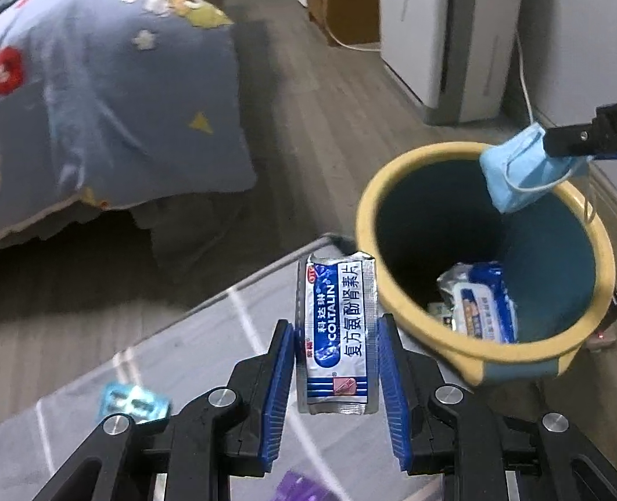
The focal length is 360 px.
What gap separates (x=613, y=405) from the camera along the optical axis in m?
0.368

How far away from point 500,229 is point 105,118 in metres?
0.535

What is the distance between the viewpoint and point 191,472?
56mm

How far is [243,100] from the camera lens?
1017 millimetres

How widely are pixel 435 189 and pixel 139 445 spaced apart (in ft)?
1.269

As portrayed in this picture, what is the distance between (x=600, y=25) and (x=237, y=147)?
0.746m

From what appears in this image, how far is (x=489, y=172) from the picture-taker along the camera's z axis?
8.57 inches

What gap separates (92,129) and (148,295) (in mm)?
327

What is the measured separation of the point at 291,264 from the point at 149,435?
0.264 metres

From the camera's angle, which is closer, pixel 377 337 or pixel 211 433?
pixel 211 433

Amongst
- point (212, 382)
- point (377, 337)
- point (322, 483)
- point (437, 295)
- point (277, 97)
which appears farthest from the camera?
point (277, 97)

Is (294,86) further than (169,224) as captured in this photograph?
Yes

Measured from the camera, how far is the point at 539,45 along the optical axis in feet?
2.064

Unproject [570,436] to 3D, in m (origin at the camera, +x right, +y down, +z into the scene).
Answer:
(0.055, 0.041, 0.054)

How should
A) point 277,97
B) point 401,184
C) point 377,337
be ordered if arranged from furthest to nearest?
point 277,97 > point 401,184 > point 377,337

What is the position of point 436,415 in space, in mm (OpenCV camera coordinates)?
(29, 39, 73)

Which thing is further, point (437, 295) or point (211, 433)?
point (437, 295)

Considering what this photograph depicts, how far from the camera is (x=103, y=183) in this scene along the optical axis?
0.428 meters

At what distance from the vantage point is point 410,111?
887 mm

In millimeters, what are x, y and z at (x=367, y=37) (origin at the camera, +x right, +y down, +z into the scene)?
(218, -836, 1211)

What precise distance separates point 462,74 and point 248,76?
28.57 inches

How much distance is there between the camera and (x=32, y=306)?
621mm

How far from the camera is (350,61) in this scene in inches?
44.45
